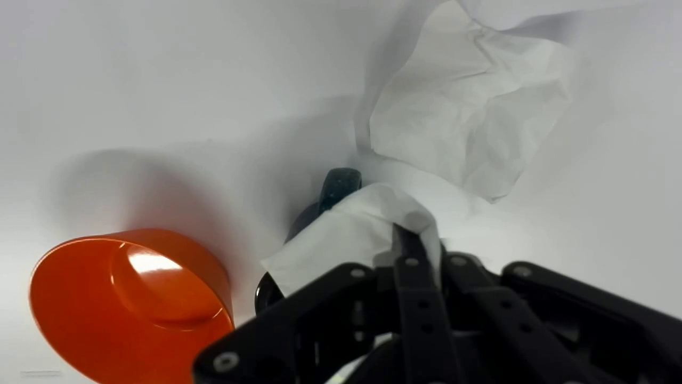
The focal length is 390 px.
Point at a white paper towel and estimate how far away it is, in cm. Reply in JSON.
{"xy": [475, 102], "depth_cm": 28.8}
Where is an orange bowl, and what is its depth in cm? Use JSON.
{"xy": [131, 304], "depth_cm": 40.4}
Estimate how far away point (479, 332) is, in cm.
9.8
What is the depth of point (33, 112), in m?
0.33
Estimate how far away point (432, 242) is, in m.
0.14
